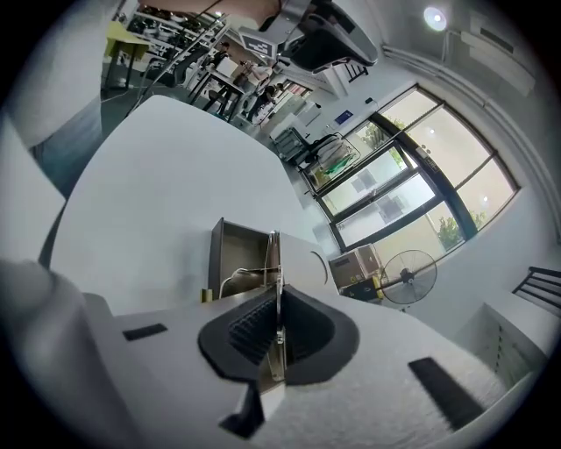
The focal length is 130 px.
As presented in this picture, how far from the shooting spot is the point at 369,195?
2593 millimetres

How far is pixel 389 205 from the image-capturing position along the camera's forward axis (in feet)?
7.487

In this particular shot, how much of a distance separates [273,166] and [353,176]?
3.085 meters

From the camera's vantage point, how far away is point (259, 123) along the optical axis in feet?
12.667

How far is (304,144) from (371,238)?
2.698m

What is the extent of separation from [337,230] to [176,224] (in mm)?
3179

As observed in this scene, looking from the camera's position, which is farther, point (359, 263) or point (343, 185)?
point (343, 185)

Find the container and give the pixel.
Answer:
(229, 254)

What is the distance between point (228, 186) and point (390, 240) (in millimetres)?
3040

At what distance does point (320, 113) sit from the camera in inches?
128.86

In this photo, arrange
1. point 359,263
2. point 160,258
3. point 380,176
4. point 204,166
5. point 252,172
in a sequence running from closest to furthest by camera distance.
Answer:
point 160,258 → point 204,166 → point 252,172 → point 359,263 → point 380,176

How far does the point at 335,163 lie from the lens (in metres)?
2.687

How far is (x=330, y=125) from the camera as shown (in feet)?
9.958

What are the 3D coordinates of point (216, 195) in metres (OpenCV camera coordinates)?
(-0.140, -0.053, 0.262)

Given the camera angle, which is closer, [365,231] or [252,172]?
[252,172]

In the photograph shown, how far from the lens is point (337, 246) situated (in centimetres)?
282.7

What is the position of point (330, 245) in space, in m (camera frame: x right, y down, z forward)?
(0.991, 0.517, 2.591)

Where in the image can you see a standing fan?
[405,273]

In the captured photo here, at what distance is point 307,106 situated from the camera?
125.01 inches
